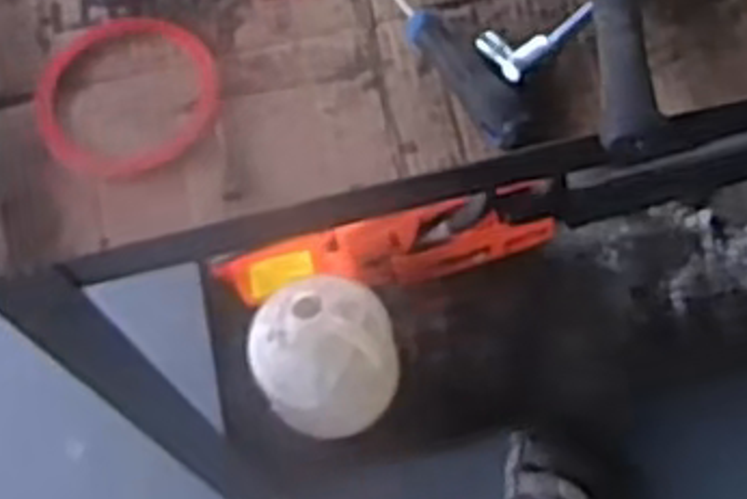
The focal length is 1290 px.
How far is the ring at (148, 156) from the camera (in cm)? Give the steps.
Edges: (33, 101), (221, 101)
Actual span ≈ 11.9 cm
Span in pixels = 221 − 33 = 188 px
Distance = focal length × actual span ÷ span in pixels = 1290 × 11.9 ÷ 188 = 81.7 cm
